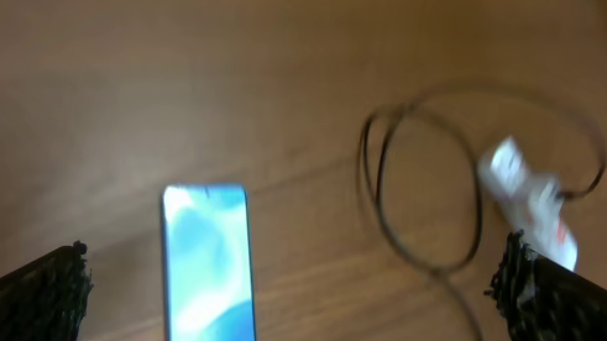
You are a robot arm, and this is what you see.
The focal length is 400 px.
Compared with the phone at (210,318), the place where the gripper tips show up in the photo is higher.
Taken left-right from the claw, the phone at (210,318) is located 60mm to the left.
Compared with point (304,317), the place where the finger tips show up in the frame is higher.
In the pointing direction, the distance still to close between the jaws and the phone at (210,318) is 163mm.
